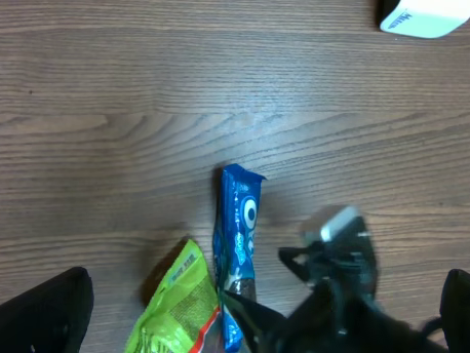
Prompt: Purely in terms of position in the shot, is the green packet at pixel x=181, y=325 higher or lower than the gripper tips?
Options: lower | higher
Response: lower

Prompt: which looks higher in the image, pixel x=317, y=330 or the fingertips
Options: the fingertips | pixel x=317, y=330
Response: the fingertips

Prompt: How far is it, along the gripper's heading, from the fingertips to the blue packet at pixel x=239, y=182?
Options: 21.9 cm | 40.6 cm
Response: 21.9 cm

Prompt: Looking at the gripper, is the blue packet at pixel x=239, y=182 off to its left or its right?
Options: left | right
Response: left

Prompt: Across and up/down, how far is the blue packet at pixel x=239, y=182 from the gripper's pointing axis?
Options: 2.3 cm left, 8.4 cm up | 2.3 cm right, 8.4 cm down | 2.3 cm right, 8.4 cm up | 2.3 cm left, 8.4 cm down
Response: 2.3 cm left, 8.4 cm down

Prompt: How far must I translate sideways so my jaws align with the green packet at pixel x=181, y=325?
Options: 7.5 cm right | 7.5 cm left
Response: 7.5 cm left

